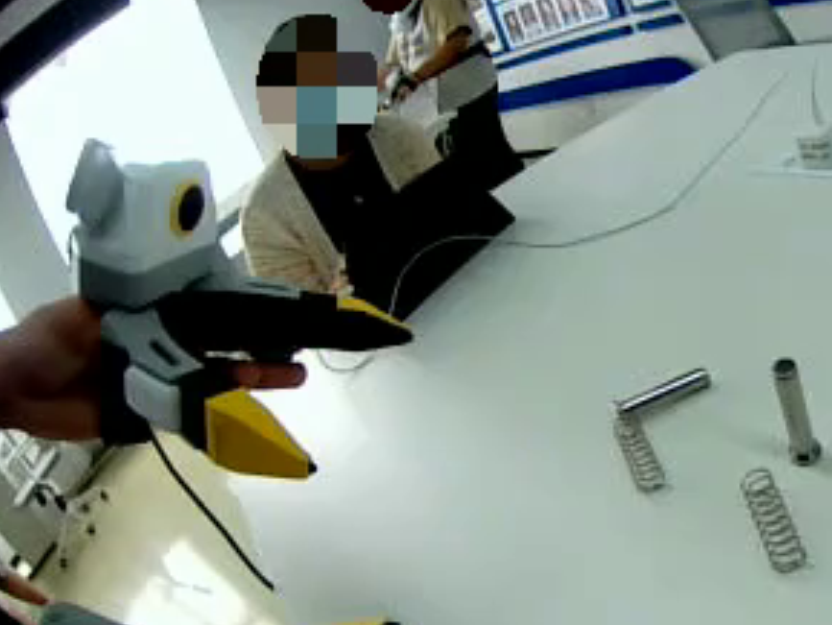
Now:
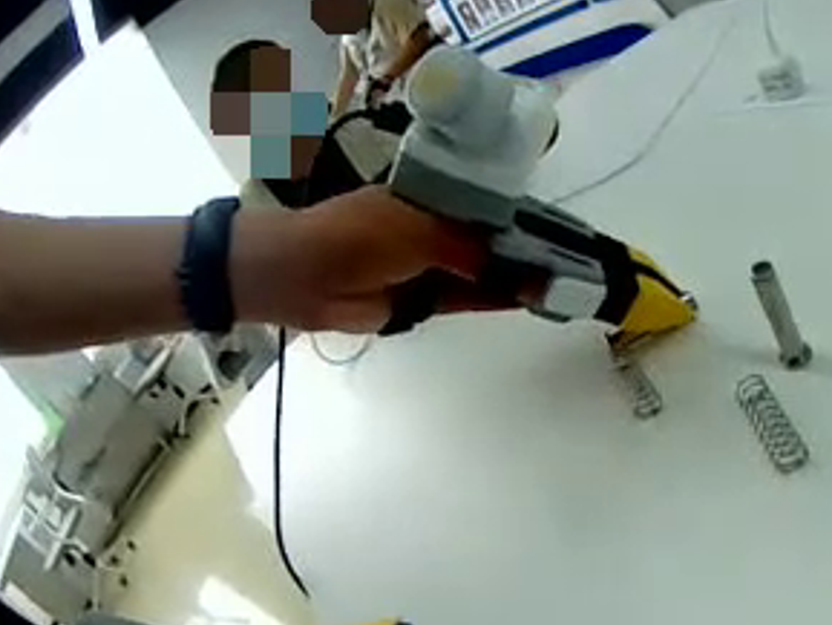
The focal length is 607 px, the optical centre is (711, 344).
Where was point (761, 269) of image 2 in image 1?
[784, 366]
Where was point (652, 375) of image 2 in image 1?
[657, 449]
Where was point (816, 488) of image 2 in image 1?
[812, 593]
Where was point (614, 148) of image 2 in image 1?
[644, 193]
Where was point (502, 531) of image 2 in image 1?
[490, 584]
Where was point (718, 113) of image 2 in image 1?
[753, 173]
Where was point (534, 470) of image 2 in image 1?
[528, 527]
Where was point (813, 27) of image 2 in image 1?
out of view
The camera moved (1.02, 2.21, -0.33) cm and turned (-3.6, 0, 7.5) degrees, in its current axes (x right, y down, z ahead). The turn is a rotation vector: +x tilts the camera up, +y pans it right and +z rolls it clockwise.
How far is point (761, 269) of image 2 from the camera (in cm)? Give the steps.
Same point in image 1: (784, 366)
Lens distortion: small
Corrected for the turn = (784, 366) rotated by (3.6, 0, -7.5) degrees = (784, 318)
Disparity in y = 318 - 269 = 49 px
Pixels from centre = 318 - 344 = -26 px
Depth = (focal length * move down - pixels from centre * move ahead) / disparity = (607 * 2.21 - (-26) * (-0.33)) / 49 = (1341.47 - 8.58) / 49 = 1332.89 / 49 = 27.2 cm
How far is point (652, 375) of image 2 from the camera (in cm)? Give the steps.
Same point in image 1: (657, 449)
Lens distortion: small
Corrected for the turn = (657, 449) rotated by (3.6, 0, -7.5) degrees = (669, 416)
Disparity in y = 416 - 375 = 41 px
Pixels from centre = 416 - 344 = 72 px
Depth = (focal length * move down - pixels from centre * move ahead) / disparity = (607 * 2.21 - 72 * (-0.33)) / 41 = (1341.47 - (-23.76)) / 41 = 1365.23 / 41 = 33.3 cm
